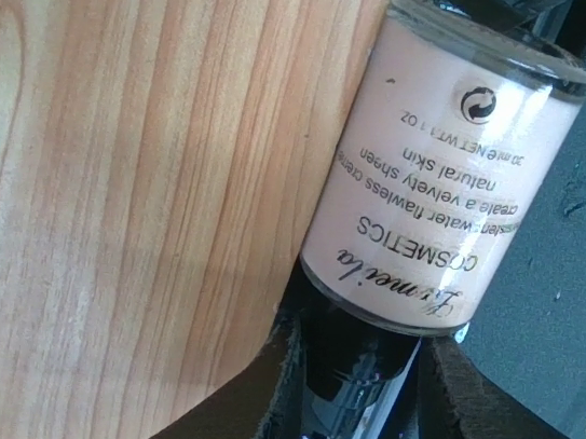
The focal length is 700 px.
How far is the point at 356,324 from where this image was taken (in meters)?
0.127

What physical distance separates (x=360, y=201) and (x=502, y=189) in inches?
0.92

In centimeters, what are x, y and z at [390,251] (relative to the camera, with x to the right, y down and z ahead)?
(1.6, 0.5, 11.6)

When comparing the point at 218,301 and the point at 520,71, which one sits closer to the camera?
the point at 520,71

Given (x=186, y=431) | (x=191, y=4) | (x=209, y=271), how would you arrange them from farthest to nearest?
(x=209, y=271) → (x=191, y=4) → (x=186, y=431)

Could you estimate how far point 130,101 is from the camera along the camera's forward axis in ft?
0.373

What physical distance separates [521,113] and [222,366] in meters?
0.074

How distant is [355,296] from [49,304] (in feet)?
0.175

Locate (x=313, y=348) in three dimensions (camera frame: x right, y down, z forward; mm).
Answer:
(4, 25, 134)

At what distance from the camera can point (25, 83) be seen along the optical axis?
0.361ft

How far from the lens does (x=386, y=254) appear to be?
0.116 m

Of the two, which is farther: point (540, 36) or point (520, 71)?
point (540, 36)

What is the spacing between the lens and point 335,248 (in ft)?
0.399

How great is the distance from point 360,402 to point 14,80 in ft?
0.277

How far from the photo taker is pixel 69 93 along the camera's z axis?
0.366ft

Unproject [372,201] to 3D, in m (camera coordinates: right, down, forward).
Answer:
(0.013, -0.003, 0.115)

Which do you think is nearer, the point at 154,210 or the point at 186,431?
the point at 186,431

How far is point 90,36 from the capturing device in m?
0.109

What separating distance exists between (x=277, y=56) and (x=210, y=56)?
11mm

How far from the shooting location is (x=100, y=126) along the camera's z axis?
0.376ft

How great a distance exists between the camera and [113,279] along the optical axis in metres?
0.126

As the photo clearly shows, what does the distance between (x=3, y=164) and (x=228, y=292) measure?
4.3 cm

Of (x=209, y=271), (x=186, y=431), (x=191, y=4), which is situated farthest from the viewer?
(x=209, y=271)
